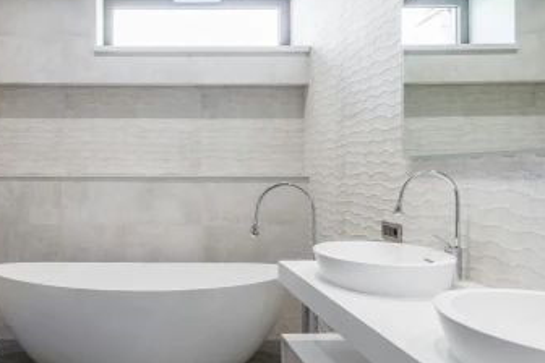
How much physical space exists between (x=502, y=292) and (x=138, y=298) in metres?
1.57

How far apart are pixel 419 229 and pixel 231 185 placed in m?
1.53

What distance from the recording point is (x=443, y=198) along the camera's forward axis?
7.24 feet

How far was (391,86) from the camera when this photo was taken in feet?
8.23

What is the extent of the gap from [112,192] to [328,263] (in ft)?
6.74

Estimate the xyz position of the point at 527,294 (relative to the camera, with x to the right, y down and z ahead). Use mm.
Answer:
(555, 258, 1397)

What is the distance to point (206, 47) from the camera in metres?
3.51

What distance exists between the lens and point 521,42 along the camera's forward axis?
1.75 m

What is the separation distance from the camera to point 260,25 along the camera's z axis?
13.3 feet

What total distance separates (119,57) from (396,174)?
76.0 inches

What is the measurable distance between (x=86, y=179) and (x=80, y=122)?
1.27 ft

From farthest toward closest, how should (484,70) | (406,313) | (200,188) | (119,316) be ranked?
(200,188) → (119,316) → (484,70) → (406,313)

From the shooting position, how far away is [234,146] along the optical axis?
3.67m

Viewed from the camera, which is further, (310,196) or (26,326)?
(310,196)

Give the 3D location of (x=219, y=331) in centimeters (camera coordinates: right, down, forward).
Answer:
(-28, 74, 265)

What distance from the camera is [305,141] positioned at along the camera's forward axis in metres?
3.74

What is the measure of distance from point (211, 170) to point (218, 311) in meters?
1.25

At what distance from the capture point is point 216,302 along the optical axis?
259cm

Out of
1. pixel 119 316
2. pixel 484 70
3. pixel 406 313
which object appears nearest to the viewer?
pixel 406 313

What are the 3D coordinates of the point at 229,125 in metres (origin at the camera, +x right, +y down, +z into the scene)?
(-0.32, -0.38, 3.66)

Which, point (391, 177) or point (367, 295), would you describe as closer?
point (367, 295)

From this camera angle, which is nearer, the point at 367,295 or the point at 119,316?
the point at 367,295

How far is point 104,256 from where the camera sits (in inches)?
134
